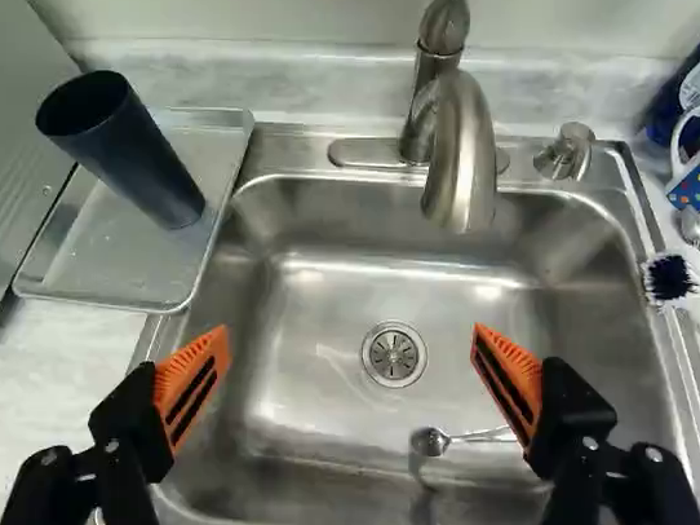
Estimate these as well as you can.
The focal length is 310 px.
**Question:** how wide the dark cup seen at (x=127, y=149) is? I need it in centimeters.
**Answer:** 8.1cm

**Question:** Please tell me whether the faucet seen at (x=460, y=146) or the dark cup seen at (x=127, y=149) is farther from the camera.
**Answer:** the dark cup

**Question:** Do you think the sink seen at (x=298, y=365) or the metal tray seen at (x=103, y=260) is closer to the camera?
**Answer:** the metal tray

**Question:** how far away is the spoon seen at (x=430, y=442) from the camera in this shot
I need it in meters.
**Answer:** 0.484m

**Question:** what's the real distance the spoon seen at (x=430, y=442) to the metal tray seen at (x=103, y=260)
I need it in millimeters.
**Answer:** 538mm

